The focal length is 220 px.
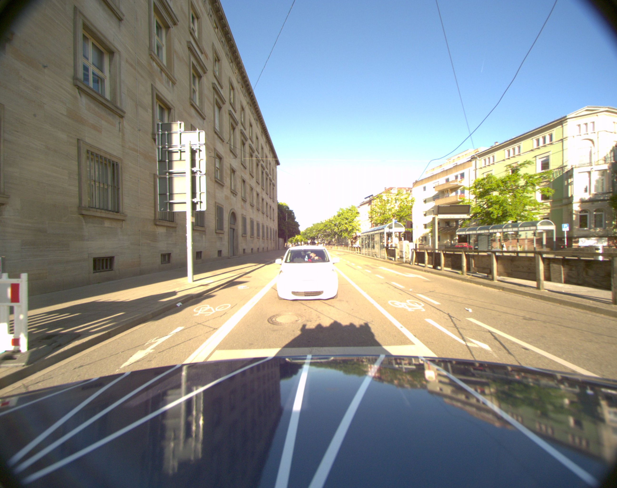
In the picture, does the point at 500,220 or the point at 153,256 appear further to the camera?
the point at 500,220

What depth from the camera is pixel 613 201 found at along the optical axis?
21865mm

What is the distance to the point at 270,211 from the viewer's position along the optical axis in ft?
132

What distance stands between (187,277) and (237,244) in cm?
1239

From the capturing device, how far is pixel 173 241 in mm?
11768

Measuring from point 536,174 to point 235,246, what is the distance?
114 feet

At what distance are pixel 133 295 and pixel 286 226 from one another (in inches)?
2153

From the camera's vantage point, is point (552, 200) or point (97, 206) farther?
point (552, 200)

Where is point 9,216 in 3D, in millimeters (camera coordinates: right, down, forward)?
(-7375, -722, 5315)

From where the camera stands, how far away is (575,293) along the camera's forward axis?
5966mm

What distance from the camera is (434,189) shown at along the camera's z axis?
148 feet

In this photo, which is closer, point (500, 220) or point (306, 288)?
point (306, 288)

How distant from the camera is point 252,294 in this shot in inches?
293

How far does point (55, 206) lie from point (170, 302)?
14.8ft

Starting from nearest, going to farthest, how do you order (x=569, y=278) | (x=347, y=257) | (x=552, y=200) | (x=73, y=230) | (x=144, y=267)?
(x=569, y=278)
(x=73, y=230)
(x=144, y=267)
(x=347, y=257)
(x=552, y=200)

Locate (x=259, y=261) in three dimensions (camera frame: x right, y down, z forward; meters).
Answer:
(-4.39, 1.35, 19.08)

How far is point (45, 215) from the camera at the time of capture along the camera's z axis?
20.1ft

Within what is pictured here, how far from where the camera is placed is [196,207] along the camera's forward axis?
28.1ft

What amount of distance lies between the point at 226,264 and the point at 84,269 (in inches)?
348

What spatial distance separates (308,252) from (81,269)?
7420mm

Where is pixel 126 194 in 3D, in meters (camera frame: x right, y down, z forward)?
(-7.45, -2.13, 8.84)

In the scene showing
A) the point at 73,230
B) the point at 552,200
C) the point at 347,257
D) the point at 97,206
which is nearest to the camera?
the point at 73,230

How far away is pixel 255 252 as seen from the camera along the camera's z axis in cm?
2889
